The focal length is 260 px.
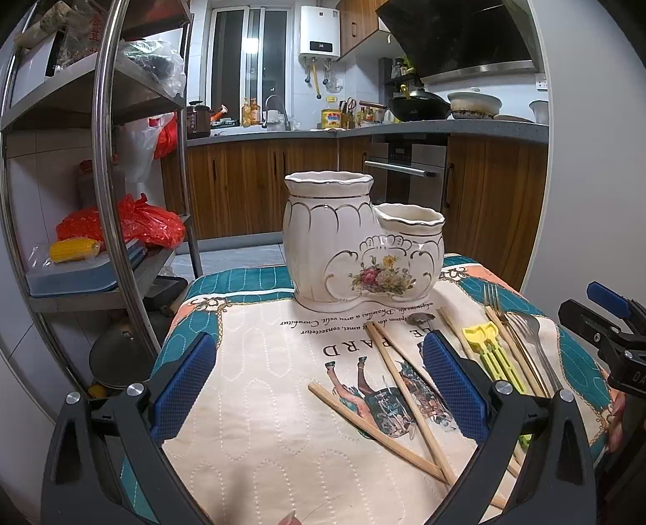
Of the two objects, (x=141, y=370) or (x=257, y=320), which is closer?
(x=257, y=320)

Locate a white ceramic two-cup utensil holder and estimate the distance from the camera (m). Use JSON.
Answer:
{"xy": [361, 244], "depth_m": 0.230}

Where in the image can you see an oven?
[403, 174]

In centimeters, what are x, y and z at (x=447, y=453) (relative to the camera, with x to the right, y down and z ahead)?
(7.9, 11.9, 11.4)

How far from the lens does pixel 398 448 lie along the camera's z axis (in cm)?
12.2

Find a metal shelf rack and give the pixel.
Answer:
[106,158]

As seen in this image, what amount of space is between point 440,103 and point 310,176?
45.85 inches

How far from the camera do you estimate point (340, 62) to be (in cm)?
175.4

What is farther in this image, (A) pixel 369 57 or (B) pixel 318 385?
(A) pixel 369 57

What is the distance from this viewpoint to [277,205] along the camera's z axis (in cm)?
168.5

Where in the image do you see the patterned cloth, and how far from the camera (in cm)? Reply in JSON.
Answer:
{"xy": [258, 407], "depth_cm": 15.3}

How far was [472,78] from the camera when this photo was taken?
3.188ft

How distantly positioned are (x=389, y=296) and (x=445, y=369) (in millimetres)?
180

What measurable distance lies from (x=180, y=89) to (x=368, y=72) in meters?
1.773

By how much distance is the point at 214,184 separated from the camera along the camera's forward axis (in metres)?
1.504

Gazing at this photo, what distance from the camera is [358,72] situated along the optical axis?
166.5 cm

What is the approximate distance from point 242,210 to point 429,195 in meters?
1.216

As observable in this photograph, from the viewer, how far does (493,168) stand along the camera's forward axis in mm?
542

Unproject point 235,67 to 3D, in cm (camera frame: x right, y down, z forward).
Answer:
(-76.5, -173.2, 168.6)

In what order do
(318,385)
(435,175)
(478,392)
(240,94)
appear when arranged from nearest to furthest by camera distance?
(478,392) < (318,385) < (435,175) < (240,94)

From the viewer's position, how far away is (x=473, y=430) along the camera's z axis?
5.7 cm
